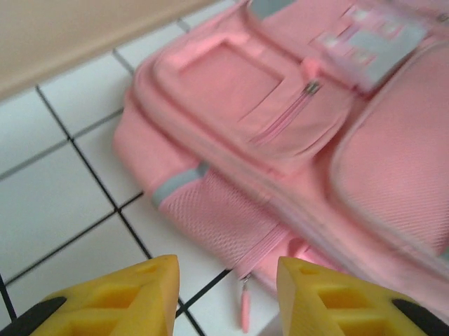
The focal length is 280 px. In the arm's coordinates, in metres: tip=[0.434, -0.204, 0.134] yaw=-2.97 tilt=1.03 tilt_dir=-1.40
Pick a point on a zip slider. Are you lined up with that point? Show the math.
Zip slider: at (245, 302)
Going straight down, the gripper lands at: (227, 309)
Gap right in the image: about 0.013 m
Gap up in the image: about 0.005 m
Image right, in the arm's axes = (cos(yaw), sin(yaw)) = (cos(-2.97), sin(-2.97)) = (-0.985, -0.171)
Image up, in the arm's axes = (-sin(yaw), cos(yaw)) = (0.171, -0.985)
Move = gap right * image right + gap up * image up = 0.013 * (-0.985, -0.171) + 0.005 * (0.171, -0.985) = (-0.012, -0.007) m
New position = tip + move = (0.434, -0.204) + (-0.012, -0.007) = (0.422, -0.211) m
Distance to move = sqrt((-0.012)^2 + (-0.007)^2) = 0.014 m
Lined up (within 0.02 m)? 0.014 < 0.02, so yes
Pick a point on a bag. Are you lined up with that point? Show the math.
Bag: at (289, 157)
Going straight down, the gripper lands at: (227, 309)
Gap right in the image: about 0.044 m
Gap up in the image: about 0.092 m
Image right, in the arm's axes = (cos(yaw), sin(yaw)) = (cos(-2.97), sin(-2.97)) = (-0.985, -0.171)
Image up, in the arm's axes = (-sin(yaw), cos(yaw)) = (0.171, -0.985)
Move = gap right * image right + gap up * image up = 0.044 * (-0.985, -0.171) + 0.092 * (0.171, -0.985) = (-0.028, -0.098) m
New position = tip + move = (0.434, -0.204) + (-0.028, -0.098) = (0.406, -0.302) m
Distance to move = sqrt((-0.028)^2 + (-0.098)^2) = 0.102 m
Lined up (within 0.02 m)? 0.102 >= 0.02, so no
